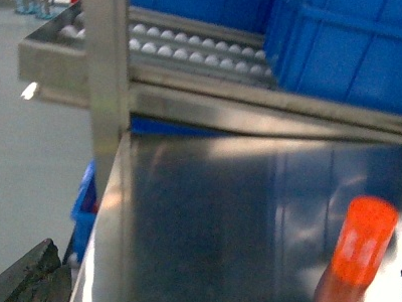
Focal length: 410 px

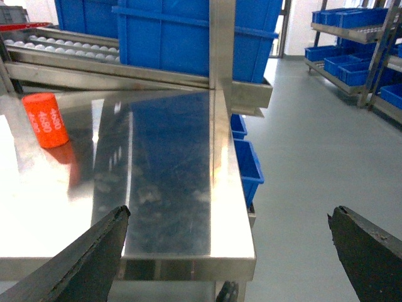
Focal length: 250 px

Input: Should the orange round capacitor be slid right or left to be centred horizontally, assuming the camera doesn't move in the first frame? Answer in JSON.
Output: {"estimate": "left"}
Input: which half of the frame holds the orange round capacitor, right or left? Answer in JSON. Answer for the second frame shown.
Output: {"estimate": "left"}
